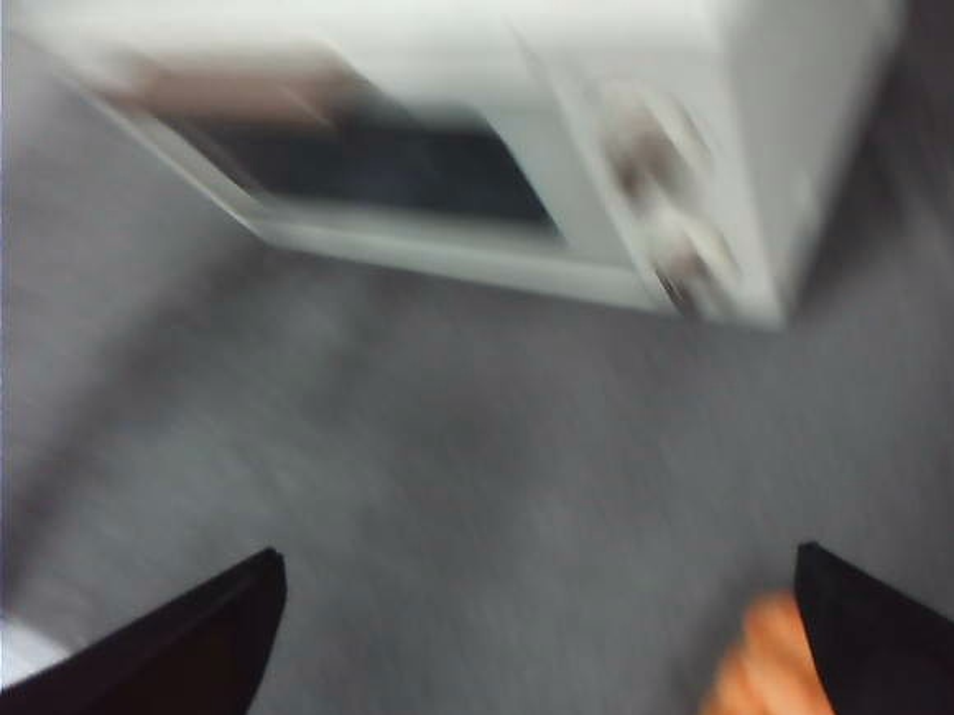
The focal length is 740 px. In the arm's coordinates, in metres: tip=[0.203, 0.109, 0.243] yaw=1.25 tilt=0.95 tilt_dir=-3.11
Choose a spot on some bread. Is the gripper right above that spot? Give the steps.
Bread: pixel (764, 710)
Where the gripper would land: (751, 695)
Gap right in the image ≈ 0.004 m
Gap up in the image ≈ -0.005 m
Image right, in the arm's axes = (cos(yaw), sin(yaw)) = (cos(1.25), sin(1.25)) = (0.315, 0.949)
Image up, in the arm's axes = (-sin(yaw), cos(yaw)) = (-0.949, 0.315)
Move = gap right * image right + gap up * image up = 0.004 * (0.315, 0.949) + (-0.005) * (-0.949, 0.315) = (0.006, 0.002) m
New position = tip + move = (0.203, 0.109) + (0.006, 0.002) = (0.209, 0.111) m
Length of the move = sqrt(0.006^2 + 0.002^2) = 0.006 m
Lined up (within 0.02 m)? 0.006 < 0.02, so yes
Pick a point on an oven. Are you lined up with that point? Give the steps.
Oven: pixel (494, 148)
Where the gripper would land: (751, 695)
Gap right in the image ≈ -0.057 m
Gap up in the image ≈ 0.195 m
Image right, in the arm's axes = (cos(yaw), sin(yaw)) = (cos(1.25), sin(1.25)) = (0.315, 0.949)
Image up, in the arm's axes = (-sin(yaw), cos(yaw)) = (-0.949, 0.315)
Move = gap right * image right + gap up * image up = -0.057 * (0.315, 0.949) + 0.195 * (-0.949, 0.315) = (-0.203, 0.007) m
New position = tip + move = (0.203, 0.109) + (-0.203, 0.007) = (0.000, 0.116) m
Length of the move = sqrt((-0.203)^2 + 0.007^2) = 0.203 m
Lined up (within 0.02 m)? 0.203 >= 0.02, so no
